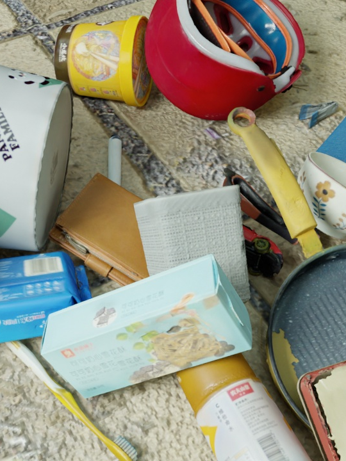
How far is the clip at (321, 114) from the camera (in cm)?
80.2
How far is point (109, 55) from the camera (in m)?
0.75
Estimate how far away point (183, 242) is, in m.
0.54
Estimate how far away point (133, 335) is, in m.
0.49
